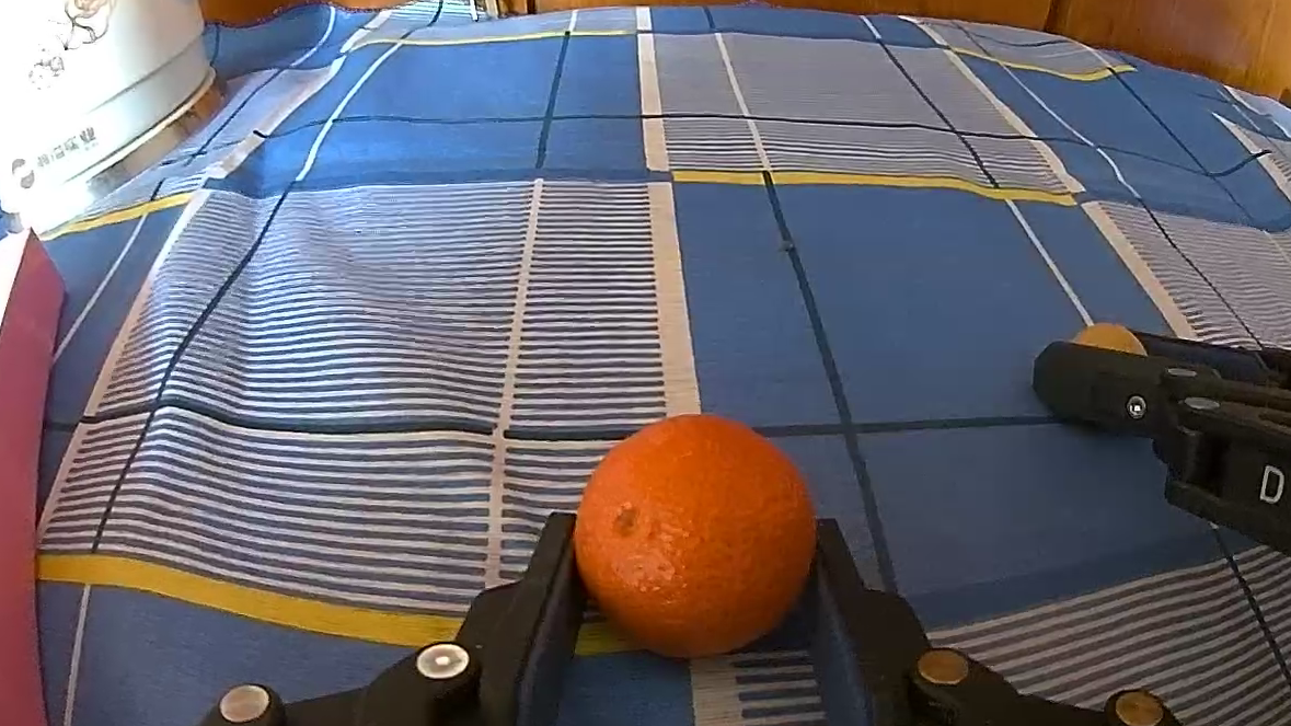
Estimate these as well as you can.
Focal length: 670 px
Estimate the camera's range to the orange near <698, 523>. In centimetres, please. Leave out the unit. 9.5
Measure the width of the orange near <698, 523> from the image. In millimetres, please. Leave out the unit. 37
